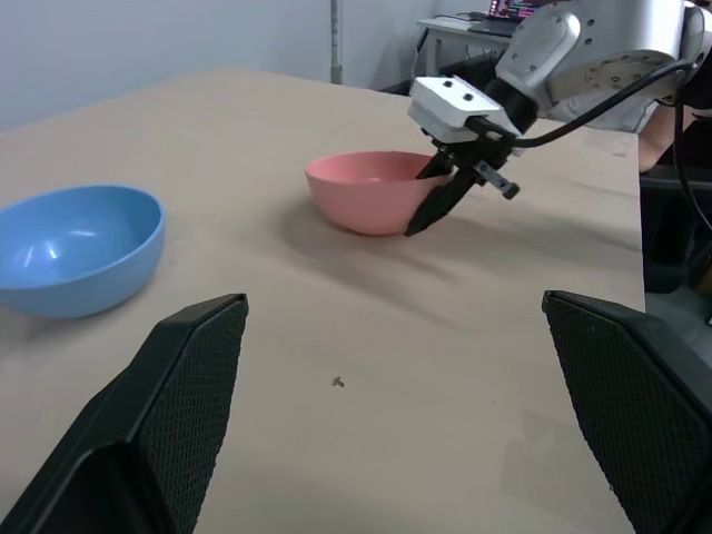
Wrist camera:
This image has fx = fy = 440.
Q: What's the depth to the point at (434, 241)? Reply in plain English.
A: In this image, the depth of the point at (434, 241) is roughly 15.5 inches.
Q: Give the 3D distance separating the point at (447, 350) and the point at (434, 241). Reply in plain English.
A: In the real scene, the point at (447, 350) and the point at (434, 241) are separated by 5.1 inches, point to point.
Q: I want the one farther from the camera, the point at (581, 35) or the point at (441, 200). Reply in plain English.
A: Between the point at (581, 35) and the point at (441, 200), the greater distance from the camera belongs to the point at (441, 200).
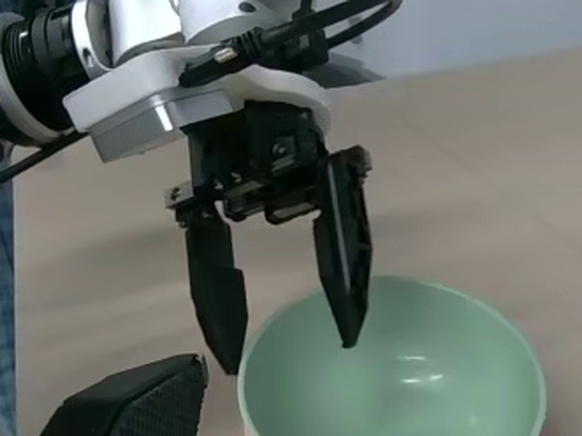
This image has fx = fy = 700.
Q: What's the depth to the point at (350, 266)? Reply in plain English.
A: In this image, the depth of the point at (350, 266) is roughly 11.0 inches.
Q: Give the 3D distance separating the point at (183, 197) and the point at (308, 159). Reply in plain English.
A: In the real scene, the point at (183, 197) and the point at (308, 159) are separated by 2.7 inches, point to point.
Q: I want the one farther from the camera, the point at (67, 315) or the point at (257, 29). Reply in plain English.
A: Between the point at (67, 315) and the point at (257, 29), the greater distance from the camera belongs to the point at (67, 315).
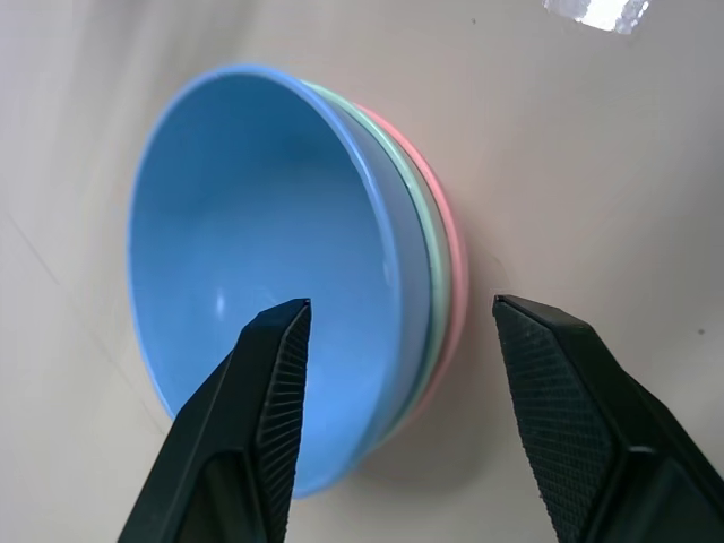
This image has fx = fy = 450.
Q: What's the depth to the point at (201, 54)? Reply in plain English.
A: In this image, the depth of the point at (201, 54) is roughly 10.7 inches.
Q: Give the 3D distance separating the point at (554, 279) and the point at (201, 54). Reply in plain English.
A: In the real scene, the point at (554, 279) and the point at (201, 54) are separated by 9.5 inches, point to point.
Q: I want the one farther from the camera, the point at (93, 75) or the point at (554, 279). Reply in plain English.
A: Between the point at (93, 75) and the point at (554, 279), the greater distance from the camera belongs to the point at (93, 75).
